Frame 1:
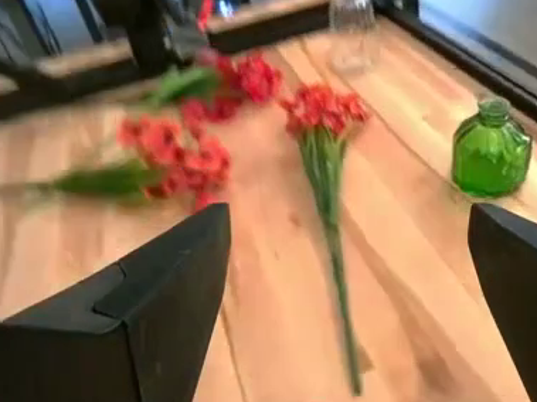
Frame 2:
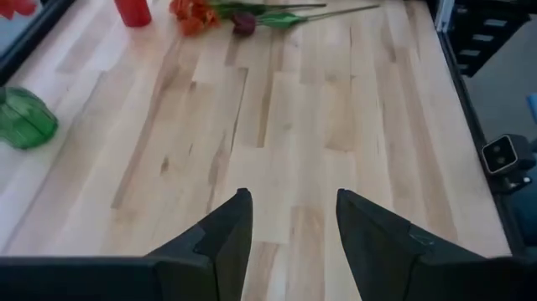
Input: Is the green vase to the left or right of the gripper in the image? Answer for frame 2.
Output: left
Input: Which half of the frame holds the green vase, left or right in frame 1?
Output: right
